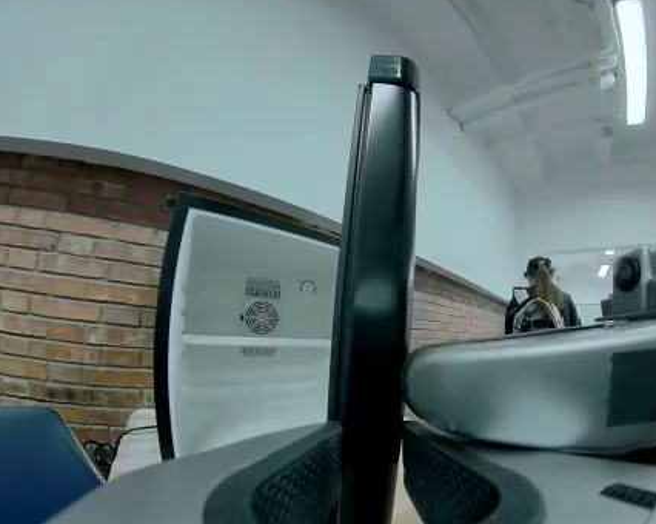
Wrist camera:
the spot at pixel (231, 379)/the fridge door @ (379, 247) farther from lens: spot at pixel (231, 379)
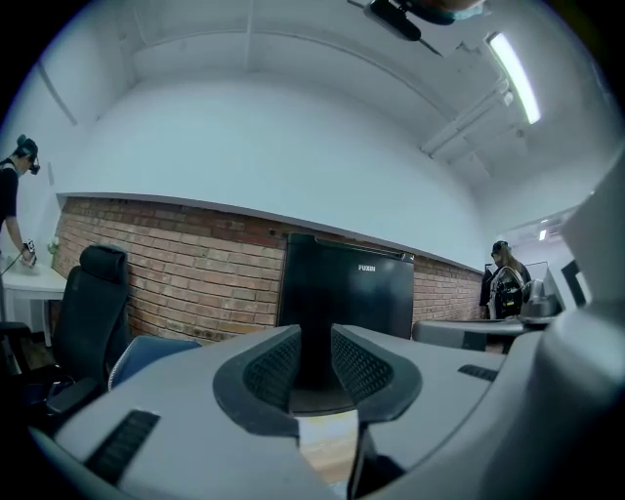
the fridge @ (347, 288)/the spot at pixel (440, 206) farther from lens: spot at pixel (440, 206)
